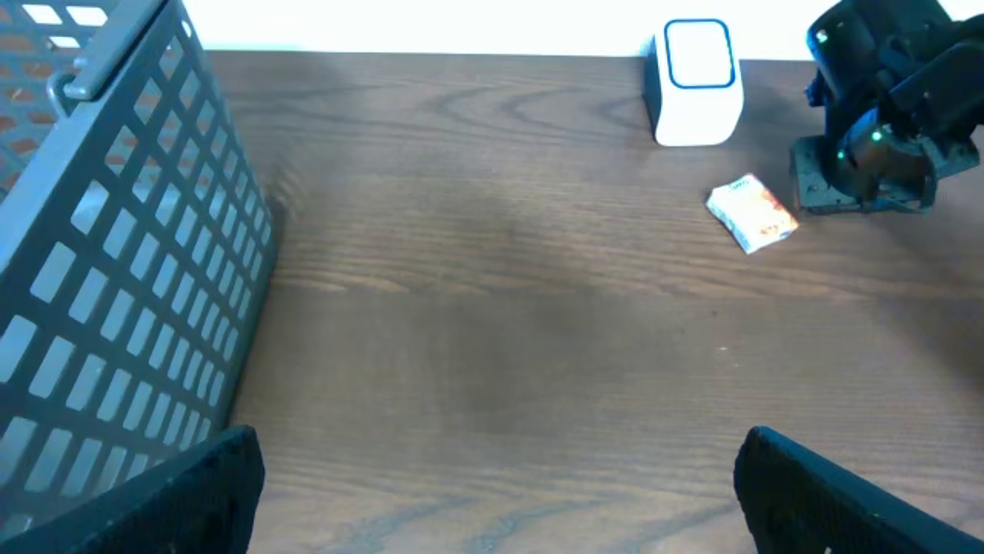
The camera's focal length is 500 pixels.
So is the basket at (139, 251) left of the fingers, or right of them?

left

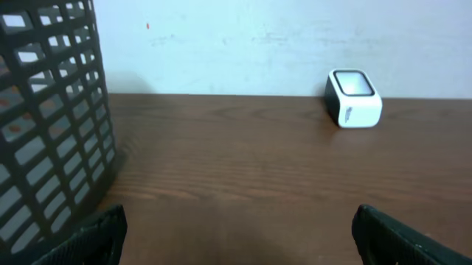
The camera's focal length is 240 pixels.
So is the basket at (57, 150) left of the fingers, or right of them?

left

